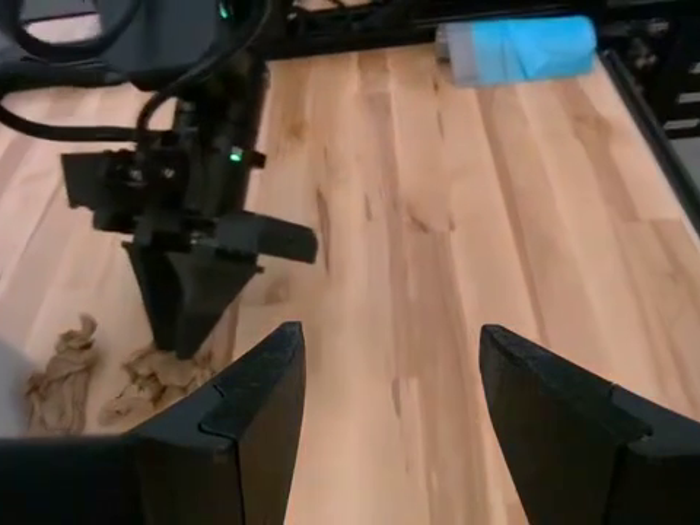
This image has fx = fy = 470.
Taking depth into account, what's the distance between the spot at (451, 394) and the spot at (347, 203)? Answer: 19.5 centimetres
Depth comparison between the spot at (385, 467) and the spot at (8, 136): which is farther? Answer: The spot at (8, 136)
Any idea how far the spot at (8, 136) is from the spot at (385, 467)? Answer: 57.5 centimetres
Let me know the depth of the spot at (64, 339). Answer: 35.0 centimetres
How far does the spot at (451, 394) lie from the point of view of this shot? Answer: 31.4 centimetres
farther from camera: the spot at (347, 203) than the spot at (325, 76)? Answer yes or no. Answer: No
